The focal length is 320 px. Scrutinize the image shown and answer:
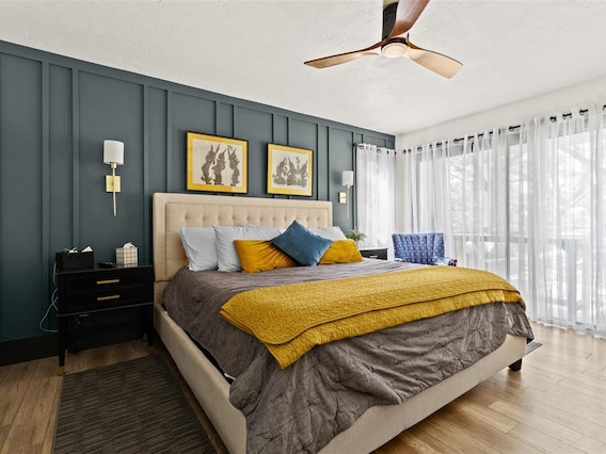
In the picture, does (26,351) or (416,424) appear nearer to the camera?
(416,424)

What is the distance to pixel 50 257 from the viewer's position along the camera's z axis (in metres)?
2.82

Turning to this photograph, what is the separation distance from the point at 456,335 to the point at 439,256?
2654 mm

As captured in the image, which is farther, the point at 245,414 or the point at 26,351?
the point at 26,351

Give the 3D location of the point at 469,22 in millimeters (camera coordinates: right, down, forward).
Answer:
(1226, -1501, 2389)

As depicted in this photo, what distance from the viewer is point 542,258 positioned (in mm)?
3676

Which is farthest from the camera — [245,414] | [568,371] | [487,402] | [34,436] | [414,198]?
[414,198]

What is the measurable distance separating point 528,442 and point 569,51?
10.1 feet

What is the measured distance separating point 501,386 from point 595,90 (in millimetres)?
3182

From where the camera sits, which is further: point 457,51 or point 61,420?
point 457,51

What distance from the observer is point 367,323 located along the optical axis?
60.4 inches

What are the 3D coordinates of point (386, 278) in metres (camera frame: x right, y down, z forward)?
(0.57, 0.35, 2.20)

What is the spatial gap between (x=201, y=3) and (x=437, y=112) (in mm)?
3284

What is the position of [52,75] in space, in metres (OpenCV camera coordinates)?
(-2.19, -1.33, 2.83)

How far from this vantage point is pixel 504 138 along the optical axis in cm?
404

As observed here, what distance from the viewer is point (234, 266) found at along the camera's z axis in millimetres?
2939

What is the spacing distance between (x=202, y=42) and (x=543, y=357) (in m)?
3.86

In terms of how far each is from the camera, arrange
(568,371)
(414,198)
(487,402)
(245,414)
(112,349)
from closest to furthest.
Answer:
(245,414) < (487,402) < (568,371) < (112,349) < (414,198)

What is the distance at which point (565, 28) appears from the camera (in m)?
2.46

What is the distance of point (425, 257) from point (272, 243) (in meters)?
2.42

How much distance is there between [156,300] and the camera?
124 inches

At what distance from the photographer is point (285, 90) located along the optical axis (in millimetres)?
3575

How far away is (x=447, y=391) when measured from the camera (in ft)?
6.09
